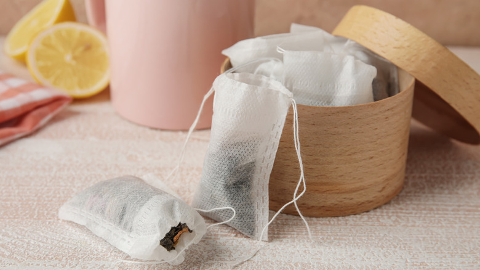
From the viewpoint, the lemon slice at x=70, y=59 is farther than the paper tea bag at x=242, y=149 by approximately 14.3cm.
The straight-line distance between the paper tea bag at x=242, y=149 and the lemon slice at x=70, y=59 is 19.2cm.
The depth of the spot at pixel x=98, y=227 is 37.3cm.
